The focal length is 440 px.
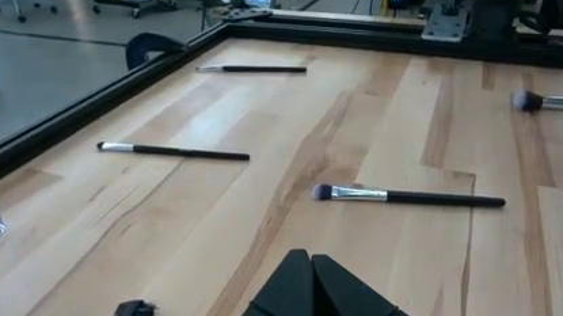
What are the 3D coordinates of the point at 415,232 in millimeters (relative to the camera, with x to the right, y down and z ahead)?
(89, 50, 290)

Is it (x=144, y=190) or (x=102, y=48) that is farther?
(x=102, y=48)

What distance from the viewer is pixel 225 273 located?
0.854 ft

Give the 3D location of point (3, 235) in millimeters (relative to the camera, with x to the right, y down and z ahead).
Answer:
(-192, 53, 294)

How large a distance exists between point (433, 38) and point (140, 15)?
3991 mm

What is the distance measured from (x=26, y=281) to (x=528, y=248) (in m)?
0.31

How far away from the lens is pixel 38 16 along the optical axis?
415.0 centimetres

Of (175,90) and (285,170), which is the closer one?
(285,170)

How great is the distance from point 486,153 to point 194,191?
24.5cm

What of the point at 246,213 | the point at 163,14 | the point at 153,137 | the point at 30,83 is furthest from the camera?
the point at 163,14

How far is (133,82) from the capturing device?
50.0 cm

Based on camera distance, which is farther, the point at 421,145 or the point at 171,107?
the point at 171,107

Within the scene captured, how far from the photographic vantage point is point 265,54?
0.61 m

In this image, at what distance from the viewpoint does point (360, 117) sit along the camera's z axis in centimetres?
43.9

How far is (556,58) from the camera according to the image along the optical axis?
53.9 centimetres

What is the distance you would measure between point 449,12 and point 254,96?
29.8 cm

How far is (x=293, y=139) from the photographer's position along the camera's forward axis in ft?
1.32

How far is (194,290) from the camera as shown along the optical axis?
24.9 cm

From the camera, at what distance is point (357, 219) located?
0.992ft

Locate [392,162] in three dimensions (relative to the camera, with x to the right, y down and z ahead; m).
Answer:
(0.092, 0.004, 0.367)

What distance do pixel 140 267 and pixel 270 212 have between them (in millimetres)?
96

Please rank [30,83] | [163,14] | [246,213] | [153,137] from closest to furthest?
[246,213], [153,137], [30,83], [163,14]

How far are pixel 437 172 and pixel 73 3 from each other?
4.90 m
